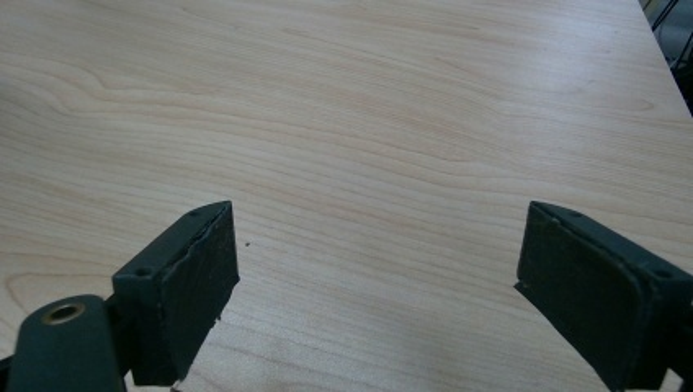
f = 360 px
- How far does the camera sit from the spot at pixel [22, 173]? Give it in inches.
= 6.8
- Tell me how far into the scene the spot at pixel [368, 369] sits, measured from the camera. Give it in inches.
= 4.8
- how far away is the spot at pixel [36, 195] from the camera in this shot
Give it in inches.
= 6.5
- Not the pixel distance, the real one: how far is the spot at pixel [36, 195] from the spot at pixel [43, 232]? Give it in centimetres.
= 2.5
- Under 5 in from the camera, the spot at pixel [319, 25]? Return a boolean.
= false
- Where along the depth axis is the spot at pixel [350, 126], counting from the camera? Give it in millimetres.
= 201
